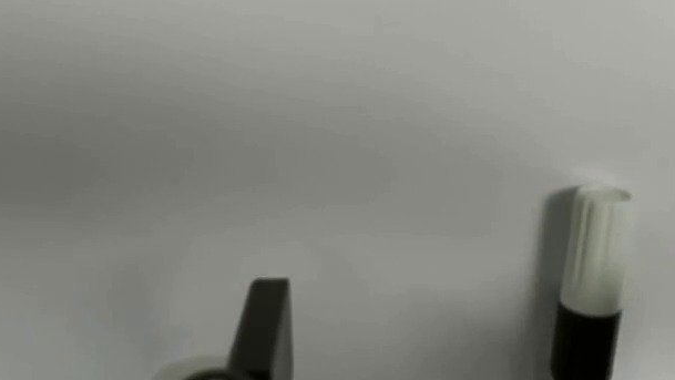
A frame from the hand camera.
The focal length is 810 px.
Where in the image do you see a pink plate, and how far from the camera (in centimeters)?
Pink plate not visible.
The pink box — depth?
Not in the image.
Verify: the spot at [3, 358] has smaller depth from the camera than the spot at [591, 43]. Return a boolean.
False
